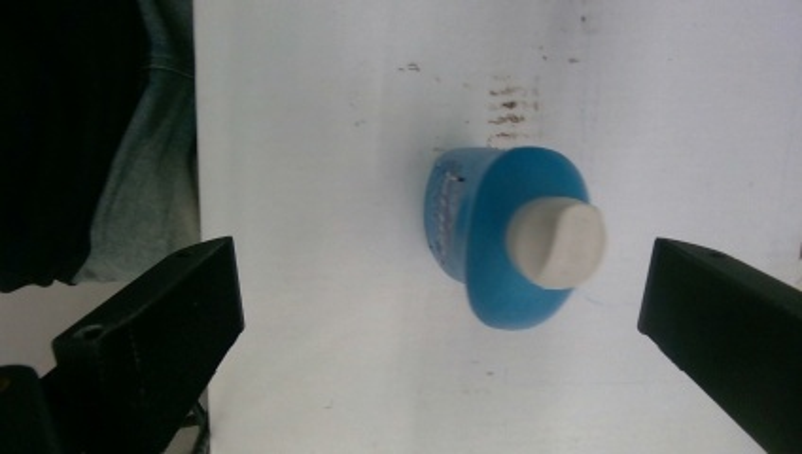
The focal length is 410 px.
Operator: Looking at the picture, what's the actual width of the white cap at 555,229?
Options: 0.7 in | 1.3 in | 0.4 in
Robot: 1.3 in
